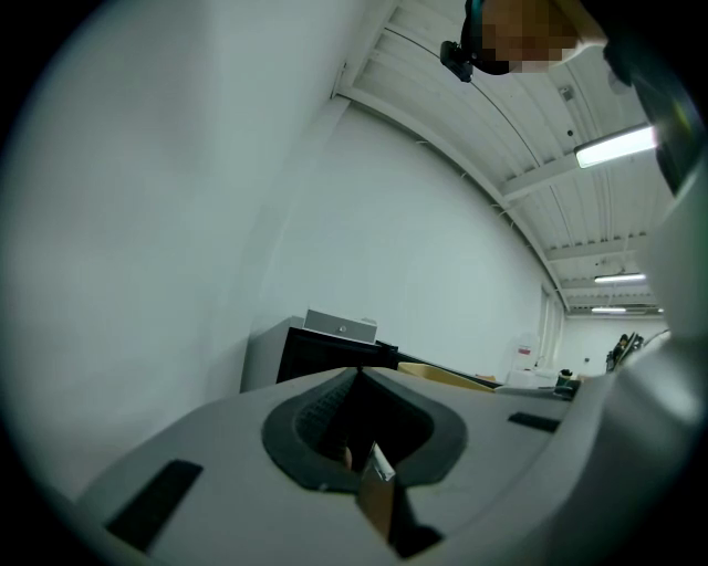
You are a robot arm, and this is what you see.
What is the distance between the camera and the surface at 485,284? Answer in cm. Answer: 136.9
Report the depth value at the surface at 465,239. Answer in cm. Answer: 130.4
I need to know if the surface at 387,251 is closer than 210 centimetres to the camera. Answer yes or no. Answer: yes
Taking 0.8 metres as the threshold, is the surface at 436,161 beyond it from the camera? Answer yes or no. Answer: yes
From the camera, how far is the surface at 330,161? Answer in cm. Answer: 92.5
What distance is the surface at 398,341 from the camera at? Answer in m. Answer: 1.003
